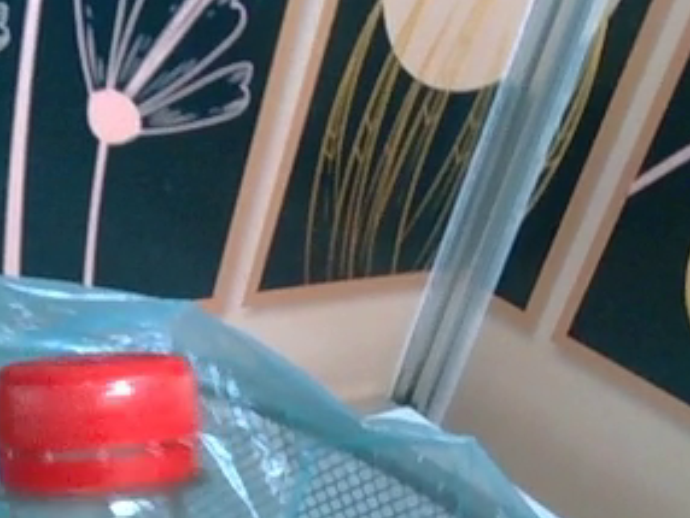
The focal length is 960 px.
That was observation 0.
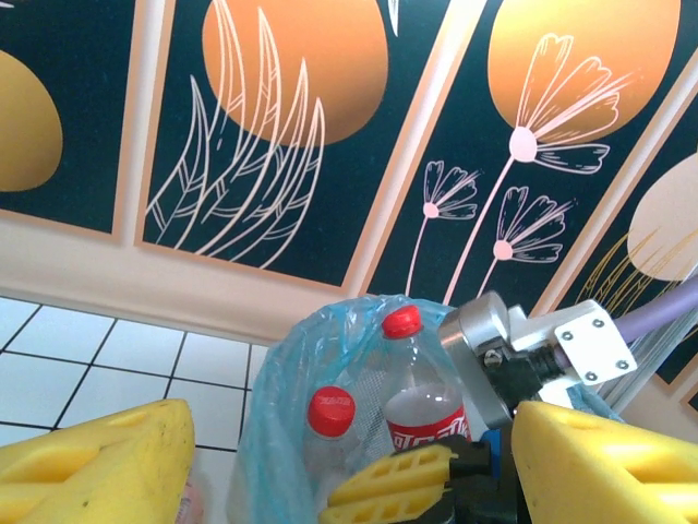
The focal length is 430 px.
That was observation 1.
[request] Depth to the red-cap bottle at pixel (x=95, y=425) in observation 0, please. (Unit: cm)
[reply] Approx. 11.7 cm
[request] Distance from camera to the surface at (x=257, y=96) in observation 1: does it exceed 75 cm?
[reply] No
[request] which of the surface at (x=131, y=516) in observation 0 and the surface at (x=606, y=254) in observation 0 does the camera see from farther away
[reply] The surface at (x=606, y=254) in observation 0
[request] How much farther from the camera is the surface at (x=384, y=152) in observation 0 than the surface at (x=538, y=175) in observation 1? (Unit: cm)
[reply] 10.5 cm
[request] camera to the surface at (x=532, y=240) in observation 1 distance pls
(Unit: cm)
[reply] Approx. 70.3 cm
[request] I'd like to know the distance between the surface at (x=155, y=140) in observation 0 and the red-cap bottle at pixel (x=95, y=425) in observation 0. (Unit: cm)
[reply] Approx. 48.9 cm
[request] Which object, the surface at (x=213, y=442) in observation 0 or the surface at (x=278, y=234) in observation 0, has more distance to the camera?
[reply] The surface at (x=278, y=234) in observation 0
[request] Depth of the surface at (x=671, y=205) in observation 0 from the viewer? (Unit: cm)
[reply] Approx. 77.1 cm
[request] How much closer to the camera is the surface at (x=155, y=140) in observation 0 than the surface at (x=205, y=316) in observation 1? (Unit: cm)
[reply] 10.7 cm
